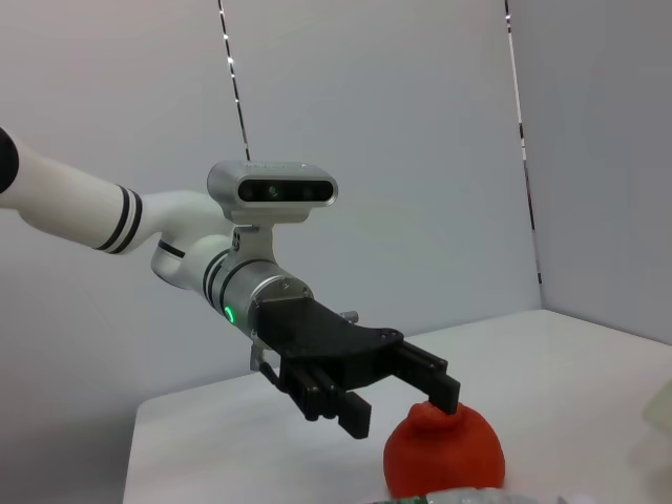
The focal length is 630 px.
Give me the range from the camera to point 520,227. The z-distance from the camera to point 520,227 is 96.2cm.
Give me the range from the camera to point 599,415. The z-distance from the camera to point 599,415 is 57.6cm.
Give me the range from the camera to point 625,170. The z-distance from the camera to point 625,170 is 74.7cm.
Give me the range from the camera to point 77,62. The z-distance from the camera to point 77,62 is 80.6cm.
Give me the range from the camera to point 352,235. The z-distance from the camera to point 352,235 is 91.1cm.
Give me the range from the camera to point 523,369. The z-distance from the camera to point 523,369 is 72.6cm.
